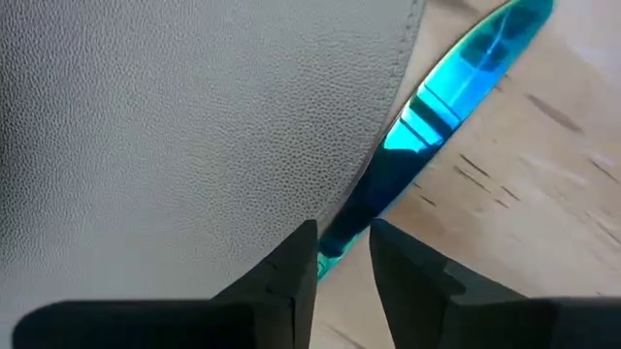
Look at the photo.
Input: Please tell me the depth of the placemat @ (175,126) as seen from the camera. Spell it out.
Output: One hundred twenty-three millimetres.
Input: Depth estimate for the surface at (517,198), please. Spell it out.
Output: One hundred eighteen millimetres.
Input: From where this photo was taken, how far away is the knife @ (438,115)? Spell it out.
Output: One hundred ten millimetres.
Input: Please tell me the depth of the surface at (194,83) as seen from the camera. Spell it out.
Output: One hundred nineteen millimetres.
